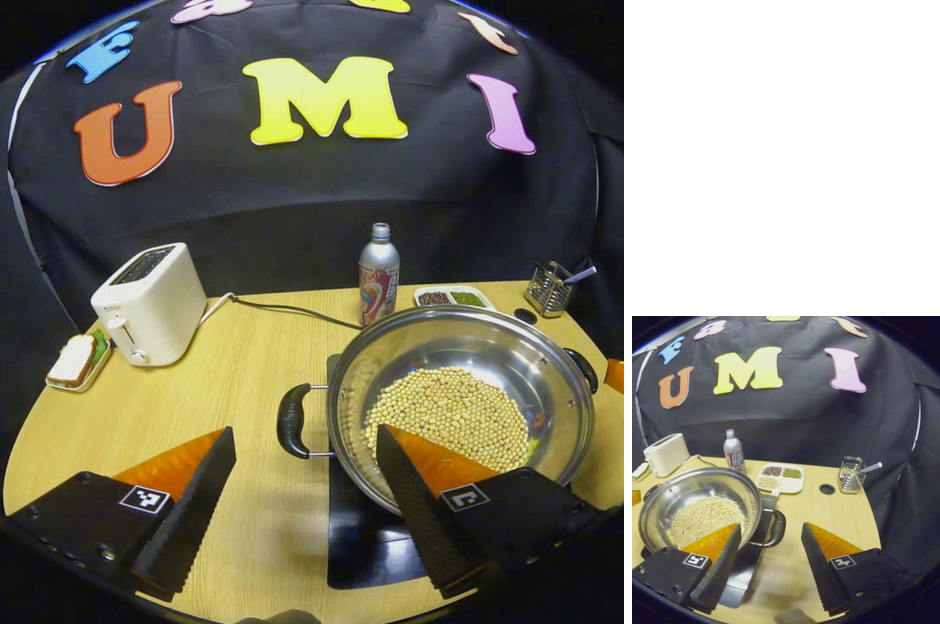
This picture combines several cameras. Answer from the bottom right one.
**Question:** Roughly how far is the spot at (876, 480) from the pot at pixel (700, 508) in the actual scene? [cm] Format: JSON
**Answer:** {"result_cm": 82.8}

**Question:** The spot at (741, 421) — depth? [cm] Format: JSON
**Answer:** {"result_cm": 58.3}

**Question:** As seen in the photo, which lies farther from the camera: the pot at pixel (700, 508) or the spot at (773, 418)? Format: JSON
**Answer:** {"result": "spot at (773, 418)"}

